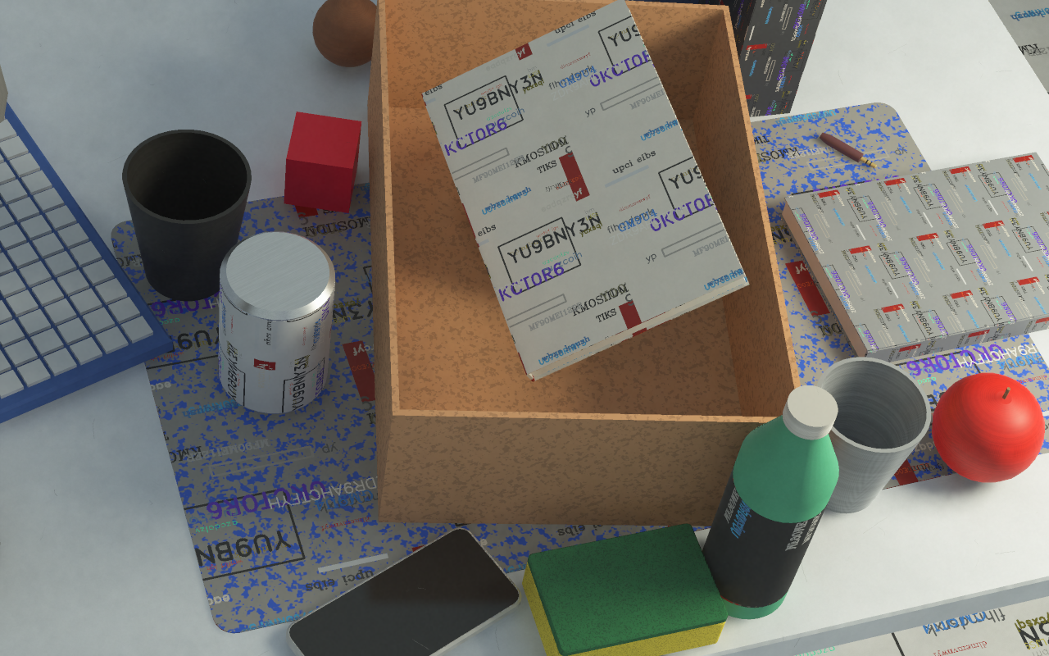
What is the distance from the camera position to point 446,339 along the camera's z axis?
1.394 metres

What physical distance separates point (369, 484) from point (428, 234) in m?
0.223

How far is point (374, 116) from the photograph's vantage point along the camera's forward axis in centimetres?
144.6

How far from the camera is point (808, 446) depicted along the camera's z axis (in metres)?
1.165

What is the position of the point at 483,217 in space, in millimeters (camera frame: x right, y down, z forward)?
(-27, -74, 1326)

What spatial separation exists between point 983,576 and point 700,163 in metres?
0.394

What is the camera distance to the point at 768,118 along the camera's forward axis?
157.9 cm

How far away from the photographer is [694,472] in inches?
50.23

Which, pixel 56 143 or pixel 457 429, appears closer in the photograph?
pixel 457 429

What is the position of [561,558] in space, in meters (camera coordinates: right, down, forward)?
(0.024, 0.146, 1.259)

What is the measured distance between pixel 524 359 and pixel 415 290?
0.534ft

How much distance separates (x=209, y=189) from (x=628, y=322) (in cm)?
32.4

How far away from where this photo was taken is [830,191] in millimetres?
1509

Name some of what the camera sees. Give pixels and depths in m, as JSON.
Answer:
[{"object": "bottle", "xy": [773, 504], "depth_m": 1.187}, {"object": "sponge", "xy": [625, 595], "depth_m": 1.247}]

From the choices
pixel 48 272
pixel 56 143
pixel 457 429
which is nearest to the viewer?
pixel 457 429

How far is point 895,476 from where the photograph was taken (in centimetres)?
137.4

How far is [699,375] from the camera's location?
55.25 inches

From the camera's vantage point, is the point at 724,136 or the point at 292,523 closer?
the point at 292,523
